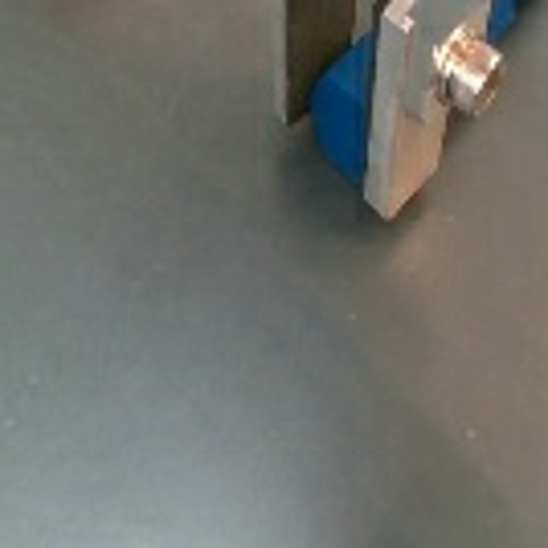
Relative to the camera, the point at 296,128 sits at a depth of 162 millimetres.
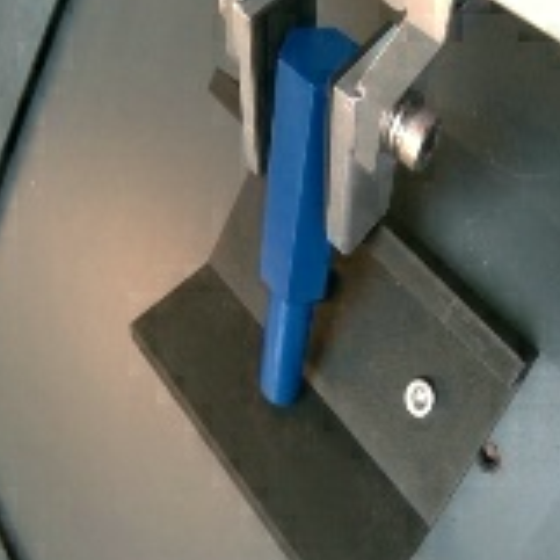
Relative to the camera, the point at 151,189 sits at a depth of 263 millimetres.
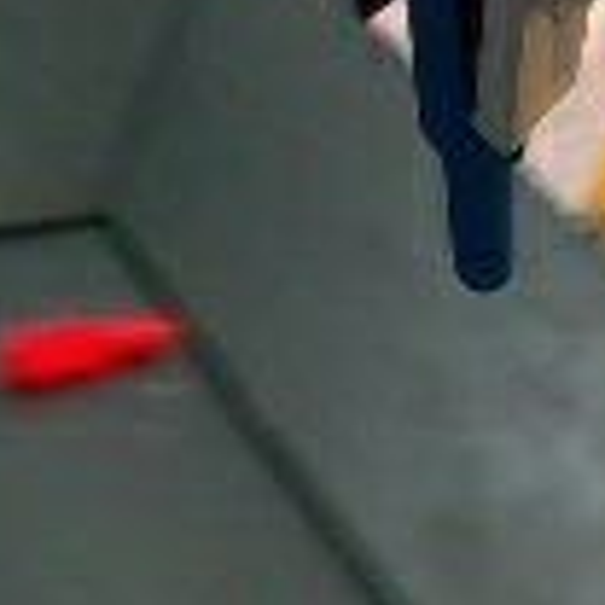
Relative to the camera, the point at 468,136 sits at a depth of 154 millimetres.
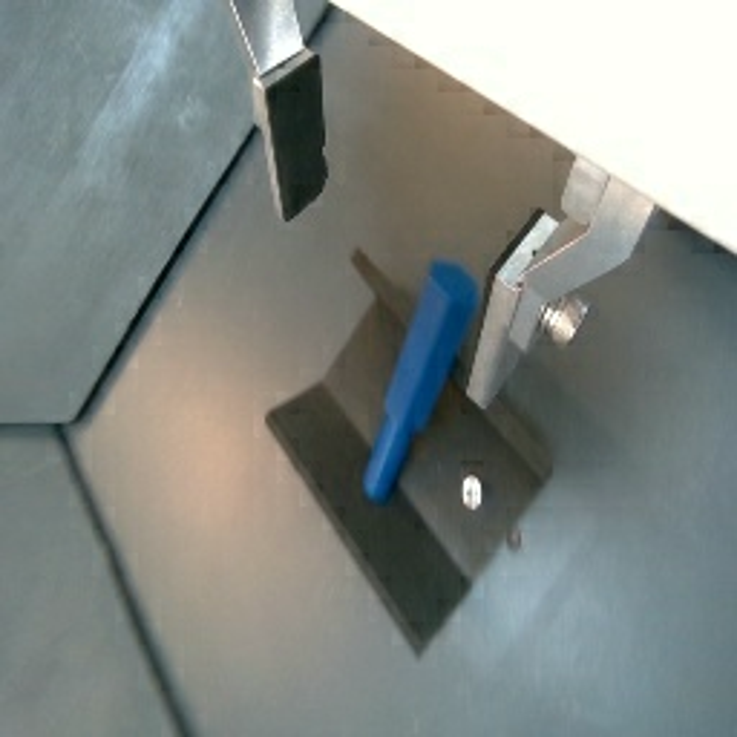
Relative to the camera, the point at 335,470 sits at a depth of 237 millimetres.
